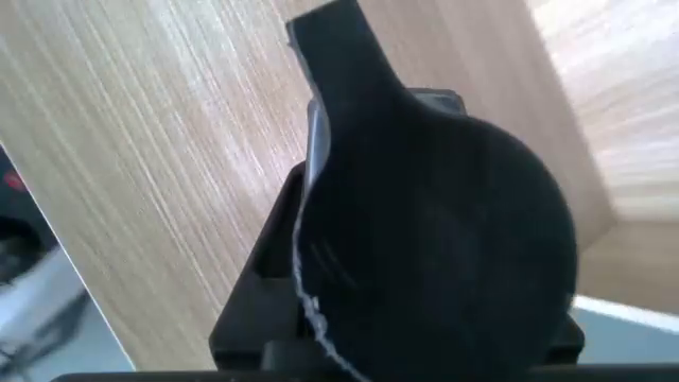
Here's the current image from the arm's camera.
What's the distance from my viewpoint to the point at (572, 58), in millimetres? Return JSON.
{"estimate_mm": 342}

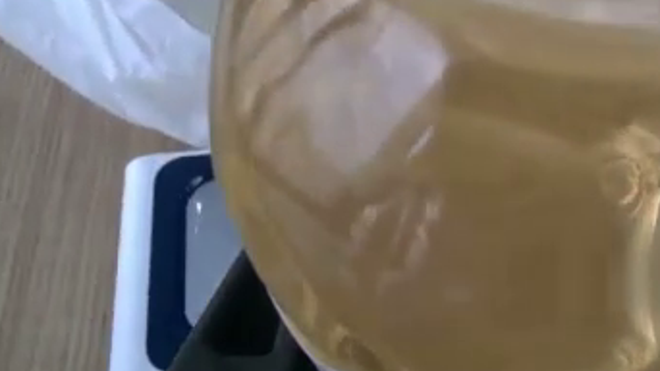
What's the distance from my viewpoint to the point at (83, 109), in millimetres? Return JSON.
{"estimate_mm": 310}

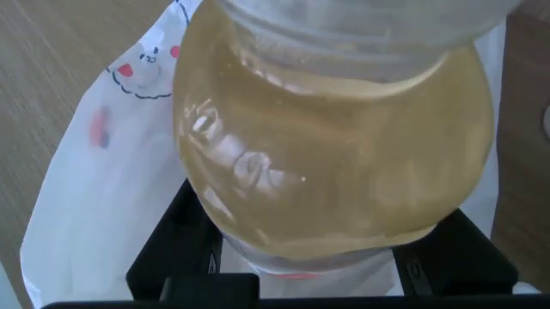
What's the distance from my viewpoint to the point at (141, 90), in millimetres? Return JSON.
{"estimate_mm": 185}

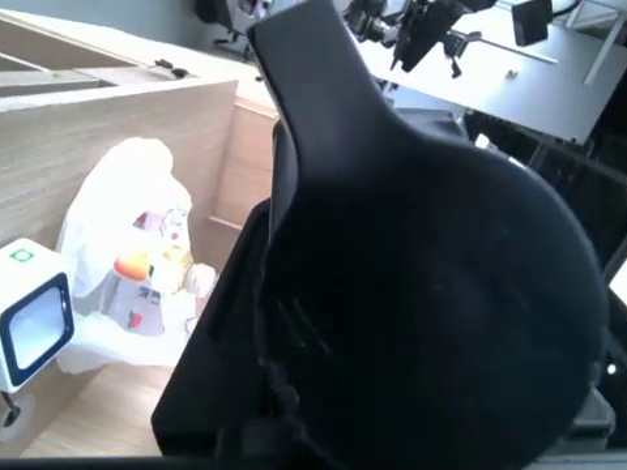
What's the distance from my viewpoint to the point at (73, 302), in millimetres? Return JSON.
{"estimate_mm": 475}

